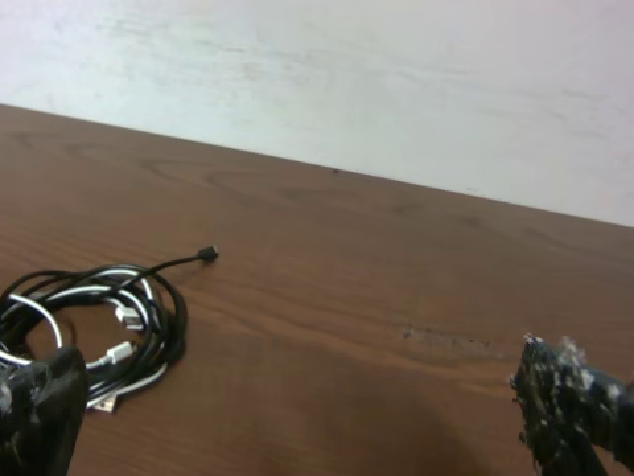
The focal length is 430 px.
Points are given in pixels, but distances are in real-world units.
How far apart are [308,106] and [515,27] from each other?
0.26 metres

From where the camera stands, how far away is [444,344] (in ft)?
1.14

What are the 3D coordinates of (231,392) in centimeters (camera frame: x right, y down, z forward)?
(-5.7, 10.2, 28.1)

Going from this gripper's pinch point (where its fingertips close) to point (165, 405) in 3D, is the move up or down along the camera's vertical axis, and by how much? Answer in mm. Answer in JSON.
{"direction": "down", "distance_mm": 71}

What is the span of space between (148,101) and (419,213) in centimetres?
42.1

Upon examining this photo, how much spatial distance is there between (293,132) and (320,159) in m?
0.05

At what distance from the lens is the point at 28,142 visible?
55.8 centimetres

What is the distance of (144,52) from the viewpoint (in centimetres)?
58.5

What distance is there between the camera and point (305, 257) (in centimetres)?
42.3

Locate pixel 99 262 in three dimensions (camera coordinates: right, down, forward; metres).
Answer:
(-0.194, 0.022, 0.371)

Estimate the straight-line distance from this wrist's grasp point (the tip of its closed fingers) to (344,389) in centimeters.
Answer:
21.4

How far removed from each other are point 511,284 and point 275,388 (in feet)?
0.87

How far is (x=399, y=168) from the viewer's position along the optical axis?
1.973 ft

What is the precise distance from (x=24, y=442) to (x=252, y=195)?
1.490ft

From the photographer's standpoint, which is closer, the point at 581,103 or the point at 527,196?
the point at 581,103

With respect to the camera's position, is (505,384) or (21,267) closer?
(505,384)

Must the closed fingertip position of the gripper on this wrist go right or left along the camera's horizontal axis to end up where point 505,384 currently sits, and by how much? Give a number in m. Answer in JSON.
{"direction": "right", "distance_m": 0.143}

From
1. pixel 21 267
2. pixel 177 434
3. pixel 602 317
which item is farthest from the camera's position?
pixel 602 317

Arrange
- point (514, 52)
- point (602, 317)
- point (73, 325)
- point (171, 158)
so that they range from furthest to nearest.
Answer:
point (171, 158) → point (514, 52) → point (602, 317) → point (73, 325)

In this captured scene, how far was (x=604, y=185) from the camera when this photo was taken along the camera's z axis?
1.850 ft

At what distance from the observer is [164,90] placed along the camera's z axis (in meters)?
0.61

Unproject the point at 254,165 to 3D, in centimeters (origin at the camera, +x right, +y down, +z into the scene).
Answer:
(-8.7, -9.9, 58.7)

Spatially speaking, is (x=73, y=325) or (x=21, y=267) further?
(x=21, y=267)

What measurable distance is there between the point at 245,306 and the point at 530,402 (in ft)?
0.92

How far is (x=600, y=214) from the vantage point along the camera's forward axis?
58.4cm

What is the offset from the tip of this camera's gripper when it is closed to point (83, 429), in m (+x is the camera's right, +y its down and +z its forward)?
(-0.132, 0.078, 0.149)

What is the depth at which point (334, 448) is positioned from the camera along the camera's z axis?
0.26 meters
